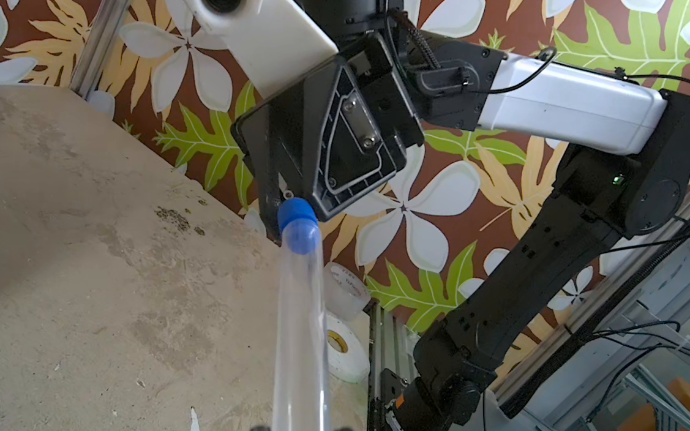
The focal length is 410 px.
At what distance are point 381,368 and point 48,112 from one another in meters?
0.656

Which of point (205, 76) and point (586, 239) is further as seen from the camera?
point (205, 76)

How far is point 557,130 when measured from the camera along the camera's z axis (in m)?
0.370

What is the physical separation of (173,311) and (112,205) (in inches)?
7.24

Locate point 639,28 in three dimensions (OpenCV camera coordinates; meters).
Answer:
(0.450, -0.271, 0.694)

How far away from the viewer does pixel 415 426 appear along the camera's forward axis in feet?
1.746

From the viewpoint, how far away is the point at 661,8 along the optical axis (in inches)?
26.95

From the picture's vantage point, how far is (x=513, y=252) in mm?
495

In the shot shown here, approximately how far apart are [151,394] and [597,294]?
76.7 cm

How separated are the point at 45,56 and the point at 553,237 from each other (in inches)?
32.56

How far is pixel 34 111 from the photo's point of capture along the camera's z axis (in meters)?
0.592

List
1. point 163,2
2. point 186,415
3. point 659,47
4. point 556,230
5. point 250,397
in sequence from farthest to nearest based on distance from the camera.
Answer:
point 163,2
point 659,47
point 556,230
point 250,397
point 186,415

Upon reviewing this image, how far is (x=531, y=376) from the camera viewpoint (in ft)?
2.711

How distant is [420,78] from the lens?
29.1 cm

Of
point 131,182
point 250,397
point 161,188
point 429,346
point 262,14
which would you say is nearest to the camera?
point 262,14

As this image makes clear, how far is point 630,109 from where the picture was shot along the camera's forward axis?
14.96 inches

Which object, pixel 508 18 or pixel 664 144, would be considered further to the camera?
pixel 508 18

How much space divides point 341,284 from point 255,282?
0.540ft

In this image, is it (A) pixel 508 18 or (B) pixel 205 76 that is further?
(B) pixel 205 76

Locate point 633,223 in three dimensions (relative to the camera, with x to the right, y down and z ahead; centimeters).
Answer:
(26.9, 0.8, 42.2)

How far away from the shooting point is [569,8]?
0.696 m

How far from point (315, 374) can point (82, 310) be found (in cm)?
37.9

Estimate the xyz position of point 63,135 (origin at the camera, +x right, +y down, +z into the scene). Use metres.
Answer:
(-0.433, -0.115, 0.590)
